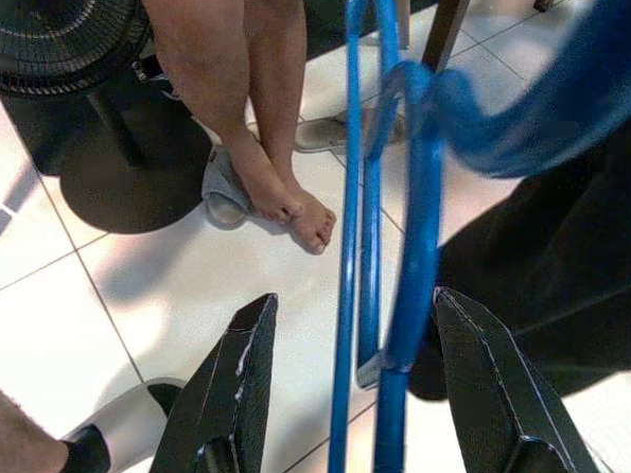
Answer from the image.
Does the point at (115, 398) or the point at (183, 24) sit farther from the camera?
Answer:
point at (115, 398)
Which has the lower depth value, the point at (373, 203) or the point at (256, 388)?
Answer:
point at (256, 388)
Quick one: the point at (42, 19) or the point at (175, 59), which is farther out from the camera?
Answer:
point at (42, 19)
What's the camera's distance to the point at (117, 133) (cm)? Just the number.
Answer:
79.4
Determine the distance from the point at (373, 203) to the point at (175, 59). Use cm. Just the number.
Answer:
39.4
